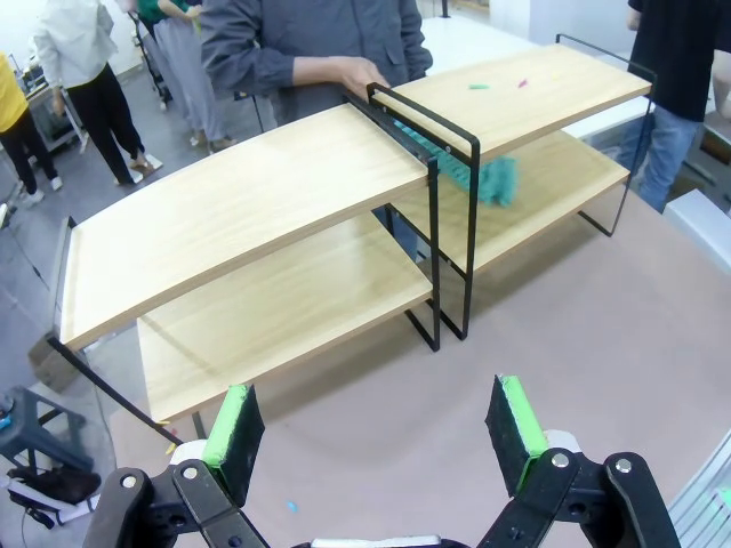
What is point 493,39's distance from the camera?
1486mm

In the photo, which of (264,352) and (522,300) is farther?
(522,300)

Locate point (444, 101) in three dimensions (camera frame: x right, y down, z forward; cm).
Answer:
(9.9, -22.2, 47.4)

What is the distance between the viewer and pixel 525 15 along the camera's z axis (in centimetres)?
150.0

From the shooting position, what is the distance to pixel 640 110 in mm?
1213

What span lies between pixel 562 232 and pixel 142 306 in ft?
2.442

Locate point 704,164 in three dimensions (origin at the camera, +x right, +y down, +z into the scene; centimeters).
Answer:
(214.3, -72.8, 191.3)

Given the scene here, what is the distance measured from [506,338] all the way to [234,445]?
0.596 meters

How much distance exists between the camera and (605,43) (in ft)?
5.451

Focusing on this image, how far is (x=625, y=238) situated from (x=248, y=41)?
0.798 m

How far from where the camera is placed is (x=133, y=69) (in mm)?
3498

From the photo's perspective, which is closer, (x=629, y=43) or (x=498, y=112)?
(x=498, y=112)

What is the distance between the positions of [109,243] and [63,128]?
4059 millimetres

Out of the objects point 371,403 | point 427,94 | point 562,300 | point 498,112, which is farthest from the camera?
point 562,300

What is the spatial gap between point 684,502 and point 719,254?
1221 millimetres

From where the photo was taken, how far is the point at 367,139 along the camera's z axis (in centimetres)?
43.7

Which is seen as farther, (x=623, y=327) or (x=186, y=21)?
(x=186, y=21)

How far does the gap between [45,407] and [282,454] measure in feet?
5.269

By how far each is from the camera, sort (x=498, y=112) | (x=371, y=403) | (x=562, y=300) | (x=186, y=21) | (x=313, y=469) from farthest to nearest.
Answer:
(x=186, y=21), (x=562, y=300), (x=371, y=403), (x=313, y=469), (x=498, y=112)

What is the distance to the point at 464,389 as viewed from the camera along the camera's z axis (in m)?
0.597

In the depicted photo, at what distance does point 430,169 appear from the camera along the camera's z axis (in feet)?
1.250

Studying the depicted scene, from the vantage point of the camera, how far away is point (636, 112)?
1.207 meters

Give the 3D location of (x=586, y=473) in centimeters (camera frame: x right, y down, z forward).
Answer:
(5.6, 4.9, 8.7)
